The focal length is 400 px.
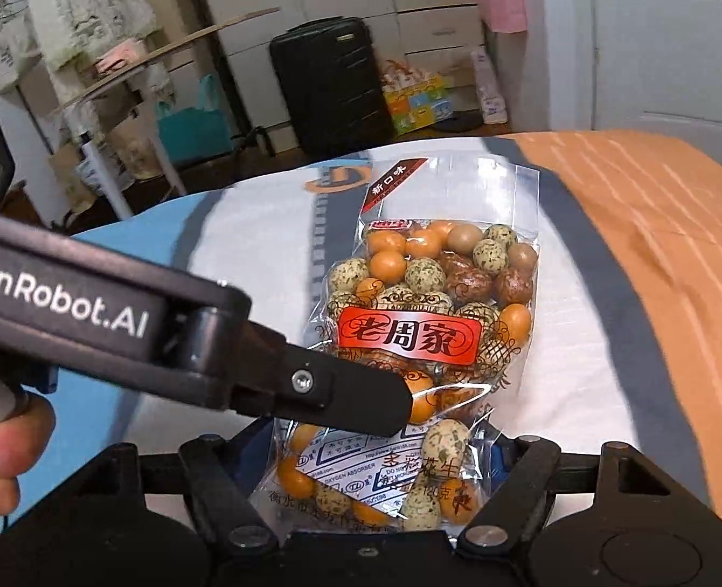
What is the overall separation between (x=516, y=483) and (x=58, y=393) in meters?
0.36

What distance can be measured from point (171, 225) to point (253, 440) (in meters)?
0.40

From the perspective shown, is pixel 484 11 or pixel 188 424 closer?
pixel 188 424

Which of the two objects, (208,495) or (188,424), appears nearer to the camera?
(208,495)

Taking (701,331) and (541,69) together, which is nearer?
(701,331)

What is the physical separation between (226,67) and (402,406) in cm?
172.7

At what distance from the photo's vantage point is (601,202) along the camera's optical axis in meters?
0.26

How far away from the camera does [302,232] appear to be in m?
0.34

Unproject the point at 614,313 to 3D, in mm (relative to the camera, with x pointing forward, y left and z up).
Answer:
(185, -136, -8)

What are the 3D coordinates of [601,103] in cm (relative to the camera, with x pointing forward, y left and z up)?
(94.5, -70.6, 58.7)

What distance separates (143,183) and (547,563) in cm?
190.1

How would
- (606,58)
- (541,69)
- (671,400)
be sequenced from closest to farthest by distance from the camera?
(671,400)
(606,58)
(541,69)

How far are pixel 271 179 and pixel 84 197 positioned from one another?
156.2 centimetres

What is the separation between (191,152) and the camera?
1.35m

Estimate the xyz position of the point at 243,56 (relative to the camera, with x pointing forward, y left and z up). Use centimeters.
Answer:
(137.3, 47.2, 96.8)

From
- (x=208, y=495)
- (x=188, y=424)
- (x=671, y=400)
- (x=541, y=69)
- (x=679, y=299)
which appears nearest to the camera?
(x=208, y=495)

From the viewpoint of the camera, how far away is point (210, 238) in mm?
378

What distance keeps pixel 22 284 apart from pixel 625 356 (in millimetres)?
220

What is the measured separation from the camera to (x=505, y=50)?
122.9 cm

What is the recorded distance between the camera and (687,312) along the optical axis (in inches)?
6.69

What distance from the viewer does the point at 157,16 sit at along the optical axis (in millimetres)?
1227

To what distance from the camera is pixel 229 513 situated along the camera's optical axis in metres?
0.06

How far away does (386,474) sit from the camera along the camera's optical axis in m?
0.11
